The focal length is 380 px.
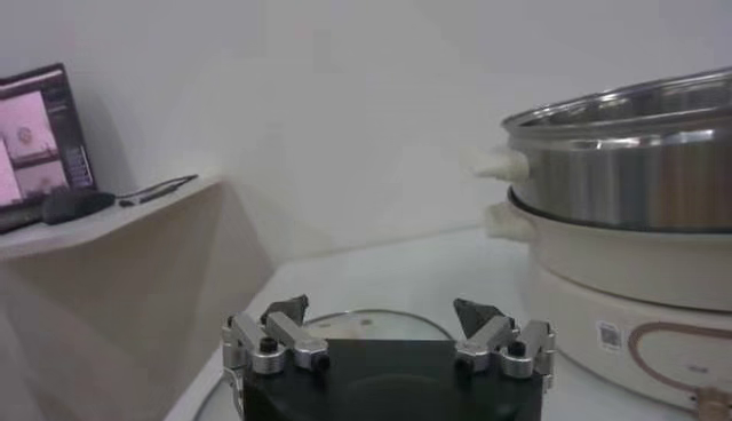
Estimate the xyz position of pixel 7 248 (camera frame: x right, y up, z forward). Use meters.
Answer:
(-0.425, -0.043, 0.440)

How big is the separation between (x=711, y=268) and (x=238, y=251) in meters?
0.76

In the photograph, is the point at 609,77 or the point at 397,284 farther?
the point at 609,77

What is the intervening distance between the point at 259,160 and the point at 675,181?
2.161ft

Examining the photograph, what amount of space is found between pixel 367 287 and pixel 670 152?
44.3cm

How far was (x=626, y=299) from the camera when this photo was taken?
10.90 inches

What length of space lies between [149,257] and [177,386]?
35.0 cm

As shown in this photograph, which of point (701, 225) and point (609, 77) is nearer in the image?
point (701, 225)

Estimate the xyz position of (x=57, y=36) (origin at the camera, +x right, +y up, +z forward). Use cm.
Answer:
(-60.2, 34.1, 72.3)

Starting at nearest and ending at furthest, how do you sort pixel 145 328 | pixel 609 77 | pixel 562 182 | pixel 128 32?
1. pixel 562 182
2. pixel 609 77
3. pixel 128 32
4. pixel 145 328

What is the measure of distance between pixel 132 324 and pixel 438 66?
2.958 ft

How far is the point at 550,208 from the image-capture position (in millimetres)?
305

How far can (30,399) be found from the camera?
1022mm

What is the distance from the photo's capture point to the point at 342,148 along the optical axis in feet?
2.34

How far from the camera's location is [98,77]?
735mm

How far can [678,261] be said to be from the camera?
23.9cm

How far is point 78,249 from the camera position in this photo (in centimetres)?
85.2

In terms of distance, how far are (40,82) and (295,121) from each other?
47.9cm

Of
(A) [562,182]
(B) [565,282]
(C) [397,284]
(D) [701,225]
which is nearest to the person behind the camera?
(D) [701,225]

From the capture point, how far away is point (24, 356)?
97.7 centimetres

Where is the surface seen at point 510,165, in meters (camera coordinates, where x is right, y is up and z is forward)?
(0.122, 0.040, 0.320)

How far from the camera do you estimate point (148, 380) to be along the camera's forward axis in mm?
945

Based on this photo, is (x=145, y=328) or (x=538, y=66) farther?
(x=145, y=328)
